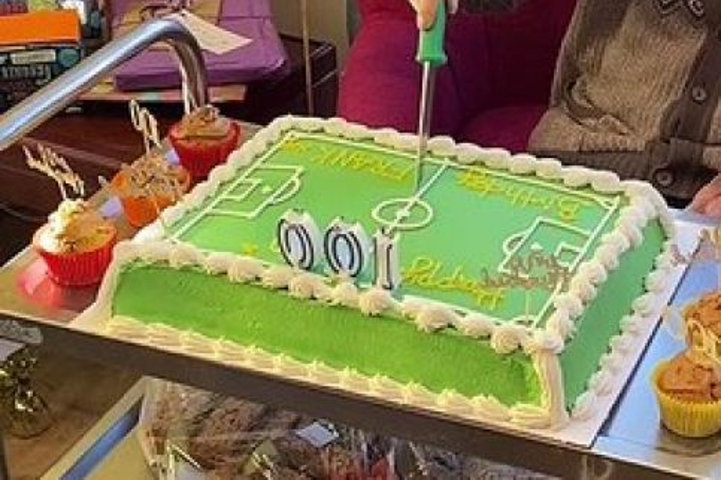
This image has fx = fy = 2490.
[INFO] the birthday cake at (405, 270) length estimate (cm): 44.4
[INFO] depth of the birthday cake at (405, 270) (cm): 198.3
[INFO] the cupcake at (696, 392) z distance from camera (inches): 73.7
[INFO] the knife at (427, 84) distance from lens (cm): 206.5
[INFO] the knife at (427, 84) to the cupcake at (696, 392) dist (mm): 372
